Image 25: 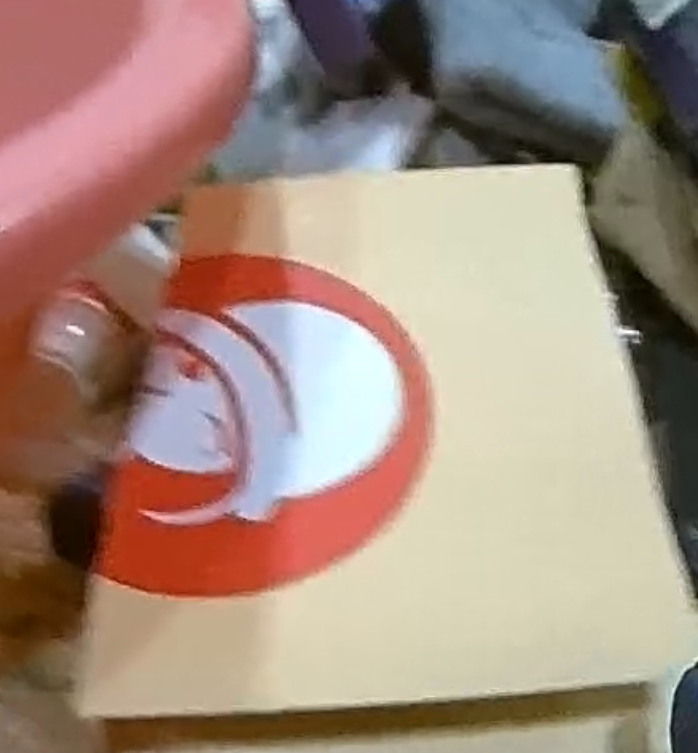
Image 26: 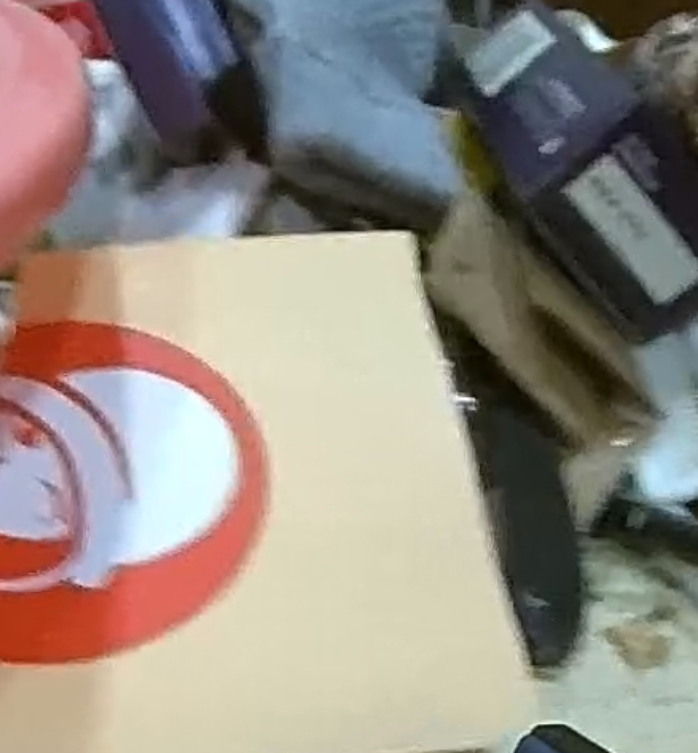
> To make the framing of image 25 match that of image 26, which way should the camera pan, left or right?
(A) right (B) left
(A)
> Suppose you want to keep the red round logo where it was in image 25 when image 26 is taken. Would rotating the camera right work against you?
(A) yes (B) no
(A)
